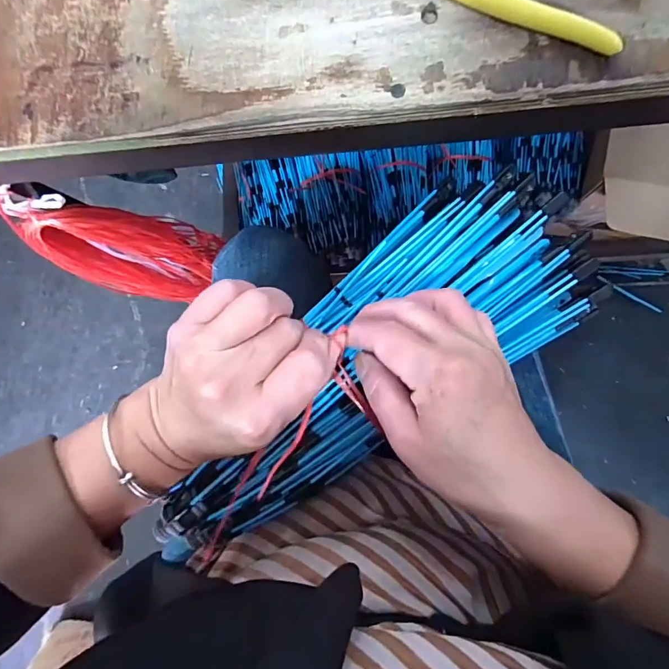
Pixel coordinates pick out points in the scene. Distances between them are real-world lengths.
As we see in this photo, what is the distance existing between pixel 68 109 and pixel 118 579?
0.42m

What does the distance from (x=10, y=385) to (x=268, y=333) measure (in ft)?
4.25

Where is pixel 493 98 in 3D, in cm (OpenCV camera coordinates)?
(9.1, -13.6, 23.7)

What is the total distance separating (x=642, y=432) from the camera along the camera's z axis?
3.062 feet

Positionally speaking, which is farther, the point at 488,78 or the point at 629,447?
the point at 629,447

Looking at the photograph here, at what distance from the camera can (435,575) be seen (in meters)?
0.25

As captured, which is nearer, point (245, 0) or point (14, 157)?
point (245, 0)

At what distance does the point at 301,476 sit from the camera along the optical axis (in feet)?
0.92

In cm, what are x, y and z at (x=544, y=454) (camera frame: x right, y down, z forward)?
(10.2, 5.7, 21.3)

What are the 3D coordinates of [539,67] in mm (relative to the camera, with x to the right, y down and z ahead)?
(116, -151, 232)

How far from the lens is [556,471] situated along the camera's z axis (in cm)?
21.1

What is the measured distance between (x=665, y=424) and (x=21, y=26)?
1.19m

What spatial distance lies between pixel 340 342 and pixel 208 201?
1.03 m

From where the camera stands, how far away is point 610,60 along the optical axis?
8.97 inches

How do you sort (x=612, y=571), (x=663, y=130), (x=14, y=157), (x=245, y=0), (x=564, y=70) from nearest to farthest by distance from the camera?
1. (x=612, y=571)
2. (x=564, y=70)
3. (x=245, y=0)
4. (x=14, y=157)
5. (x=663, y=130)

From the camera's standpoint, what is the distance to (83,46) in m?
0.28

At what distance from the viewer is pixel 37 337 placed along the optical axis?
1.18 metres

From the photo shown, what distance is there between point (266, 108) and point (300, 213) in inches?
21.64

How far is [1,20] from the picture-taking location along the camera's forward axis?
11.24 inches

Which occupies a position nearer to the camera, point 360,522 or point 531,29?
point 531,29

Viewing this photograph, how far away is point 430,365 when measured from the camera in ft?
0.66

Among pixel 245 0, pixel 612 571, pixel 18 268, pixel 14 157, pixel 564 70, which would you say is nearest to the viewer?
pixel 612 571

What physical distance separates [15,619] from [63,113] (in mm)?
293
